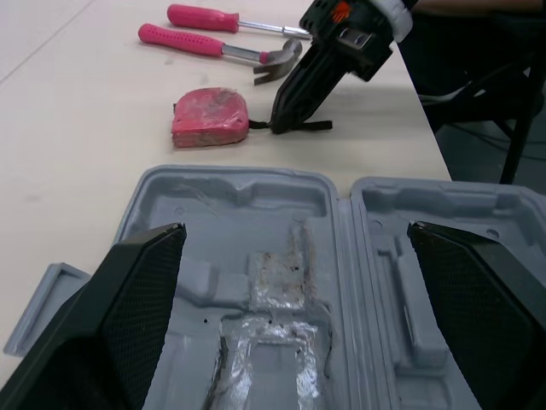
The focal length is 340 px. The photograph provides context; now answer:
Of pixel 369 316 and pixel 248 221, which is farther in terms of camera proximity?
pixel 248 221

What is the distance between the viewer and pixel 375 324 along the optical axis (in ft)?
0.506

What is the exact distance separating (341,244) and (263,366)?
0.075m

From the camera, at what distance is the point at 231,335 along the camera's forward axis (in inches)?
6.06

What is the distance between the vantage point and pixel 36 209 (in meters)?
0.213

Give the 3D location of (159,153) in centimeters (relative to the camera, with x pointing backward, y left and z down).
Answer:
(-25.2, 8.4, -4.0)

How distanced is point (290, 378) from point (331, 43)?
20.1 centimetres

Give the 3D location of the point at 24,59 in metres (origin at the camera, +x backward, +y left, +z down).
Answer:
(-0.350, 0.262, -0.156)

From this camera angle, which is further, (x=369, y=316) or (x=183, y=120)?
(x=183, y=120)

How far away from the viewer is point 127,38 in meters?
0.384

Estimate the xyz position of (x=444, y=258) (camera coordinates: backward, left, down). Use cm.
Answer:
(-8.3, -4.3, 1.3)

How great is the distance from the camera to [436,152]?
25.3cm

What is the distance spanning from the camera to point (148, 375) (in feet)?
0.236

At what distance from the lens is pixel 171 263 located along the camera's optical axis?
9.0cm

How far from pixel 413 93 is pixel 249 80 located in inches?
6.11

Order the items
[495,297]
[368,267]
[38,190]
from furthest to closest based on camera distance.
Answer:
1. [38,190]
2. [368,267]
3. [495,297]

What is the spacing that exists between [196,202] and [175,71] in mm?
189

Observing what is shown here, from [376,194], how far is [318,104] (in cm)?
9.1

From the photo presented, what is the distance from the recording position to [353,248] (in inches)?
7.22

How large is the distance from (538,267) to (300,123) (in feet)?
0.590

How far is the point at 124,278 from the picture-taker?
0.064 m

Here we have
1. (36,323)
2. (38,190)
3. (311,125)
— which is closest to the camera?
(36,323)

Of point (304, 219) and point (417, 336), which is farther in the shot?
point (304, 219)
